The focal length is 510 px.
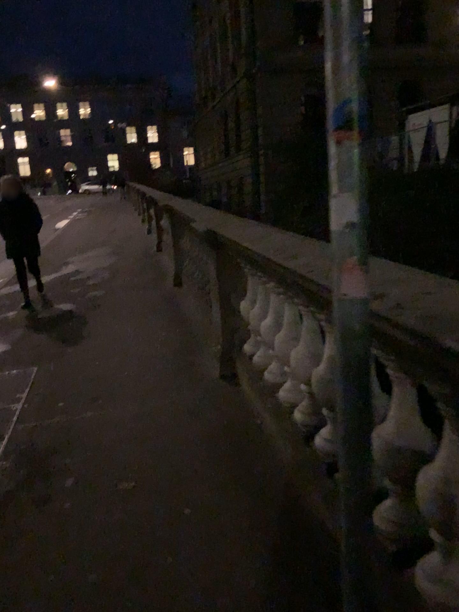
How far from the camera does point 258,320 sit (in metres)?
2.93

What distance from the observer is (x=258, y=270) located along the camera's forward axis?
270cm

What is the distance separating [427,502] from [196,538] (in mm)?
1058

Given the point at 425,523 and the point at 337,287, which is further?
the point at 425,523

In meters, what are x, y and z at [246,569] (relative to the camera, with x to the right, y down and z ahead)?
(0.06, 0.97, 1.84)

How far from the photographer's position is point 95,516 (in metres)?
2.21

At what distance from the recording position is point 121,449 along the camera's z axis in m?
2.73

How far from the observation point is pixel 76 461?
2.65 meters

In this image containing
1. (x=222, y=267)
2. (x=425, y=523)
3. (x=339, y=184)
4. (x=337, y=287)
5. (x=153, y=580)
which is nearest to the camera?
(x=339, y=184)

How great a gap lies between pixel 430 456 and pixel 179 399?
209 cm

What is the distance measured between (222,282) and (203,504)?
5.54ft

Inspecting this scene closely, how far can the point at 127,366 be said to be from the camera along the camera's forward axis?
3951mm

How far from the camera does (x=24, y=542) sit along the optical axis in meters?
2.08

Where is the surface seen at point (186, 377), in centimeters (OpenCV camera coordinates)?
(-30, 56, 363)

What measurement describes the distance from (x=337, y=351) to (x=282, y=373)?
1579mm

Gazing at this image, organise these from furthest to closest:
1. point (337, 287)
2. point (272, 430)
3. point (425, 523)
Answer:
point (272, 430) → point (425, 523) → point (337, 287)

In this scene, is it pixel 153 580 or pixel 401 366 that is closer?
pixel 401 366

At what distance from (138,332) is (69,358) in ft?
2.43

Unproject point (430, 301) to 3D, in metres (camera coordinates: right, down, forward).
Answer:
(0.47, 0.00, 1.18)

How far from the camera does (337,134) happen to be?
93 cm

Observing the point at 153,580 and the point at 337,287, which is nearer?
the point at 337,287

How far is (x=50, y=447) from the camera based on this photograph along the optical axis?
2.83 m

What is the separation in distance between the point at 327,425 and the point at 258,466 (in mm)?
631
